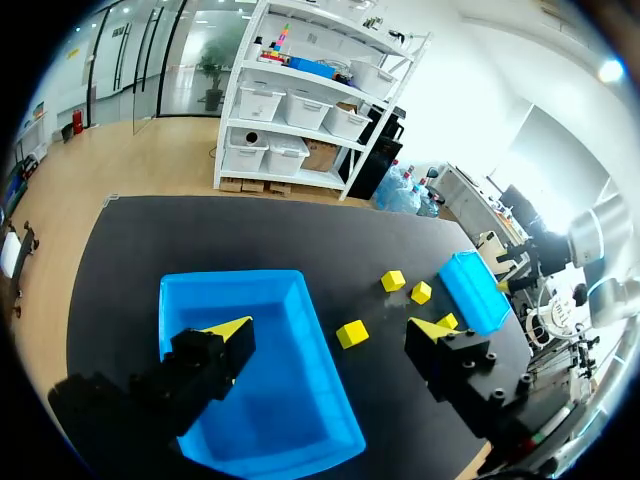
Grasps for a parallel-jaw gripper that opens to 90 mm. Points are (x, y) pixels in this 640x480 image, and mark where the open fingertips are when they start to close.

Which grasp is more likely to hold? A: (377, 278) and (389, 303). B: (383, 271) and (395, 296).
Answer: B

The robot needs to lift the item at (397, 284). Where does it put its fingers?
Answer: [[385, 271], [398, 295]]

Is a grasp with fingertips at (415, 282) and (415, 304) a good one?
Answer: Yes

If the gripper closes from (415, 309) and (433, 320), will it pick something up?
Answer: No

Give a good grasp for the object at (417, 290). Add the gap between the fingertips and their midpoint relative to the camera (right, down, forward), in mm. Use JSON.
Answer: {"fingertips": [[407, 279], [428, 311]], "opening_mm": 83, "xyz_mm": [184, 107, 403]}

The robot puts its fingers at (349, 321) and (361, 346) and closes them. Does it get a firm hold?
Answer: Yes

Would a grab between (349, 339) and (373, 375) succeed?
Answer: No

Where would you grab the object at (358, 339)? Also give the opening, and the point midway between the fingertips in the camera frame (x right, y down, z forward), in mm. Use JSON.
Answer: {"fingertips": [[339, 319], [359, 353]], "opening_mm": 59, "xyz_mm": [29, 135, 287]}

